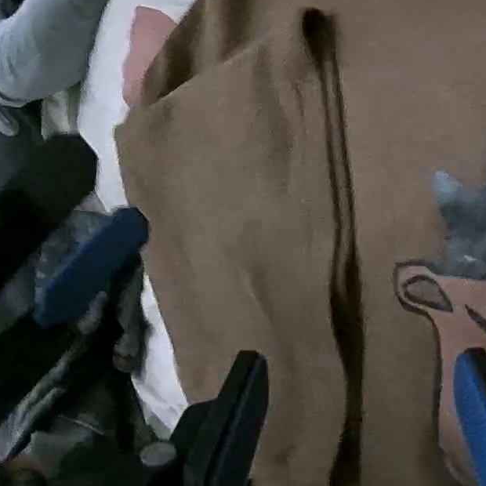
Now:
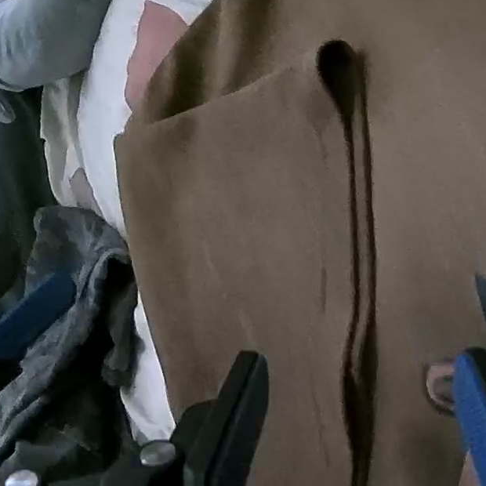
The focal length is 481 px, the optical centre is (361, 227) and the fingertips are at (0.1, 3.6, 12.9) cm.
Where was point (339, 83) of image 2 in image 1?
[313, 41]
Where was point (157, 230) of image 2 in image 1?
[158, 207]
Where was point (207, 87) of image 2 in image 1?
[197, 73]
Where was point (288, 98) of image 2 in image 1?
[269, 66]
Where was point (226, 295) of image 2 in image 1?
[223, 256]
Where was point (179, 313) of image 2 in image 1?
[182, 282]
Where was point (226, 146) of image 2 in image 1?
[216, 115]
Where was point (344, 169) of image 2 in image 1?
[320, 113]
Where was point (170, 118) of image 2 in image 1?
[164, 98]
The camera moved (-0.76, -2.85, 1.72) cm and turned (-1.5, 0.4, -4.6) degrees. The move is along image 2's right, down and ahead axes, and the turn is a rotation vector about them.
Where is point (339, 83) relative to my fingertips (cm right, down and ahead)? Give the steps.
In image 1: (313, 41)
Lens distortion: too large to triangulate
Depth ≈ 16.3 cm
Right of the camera = (x - centre x) * depth / focal length = (339 - 361) * 16.3 / 481 = -0.7 cm
Down from the camera = (y - centre y) * depth / focal length = (83 - 227) * 16.3 / 481 = -4.9 cm
Offset = (right, down, depth) - fingertips = (-0.7, -4.9, 16.3) - (0.1, 3.6, 12.9) = (-0.8, -8.5, 3.4) cm
Between the fingers? no
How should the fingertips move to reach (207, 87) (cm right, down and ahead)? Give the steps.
In image 1: (197, 73)
Lens distortion: too large to triangulate
Depth ≈ 22.6 cm
Right of the camera ≈ -7.8 cm
Down from the camera ≈ -7.1 cm
Offset = (right, down, depth) - fingertips = (-7.8, -7.1, 22.6) - (0.1, 3.6, 12.9) = (-7.9, -10.7, 9.7) cm
Between the fingers? no
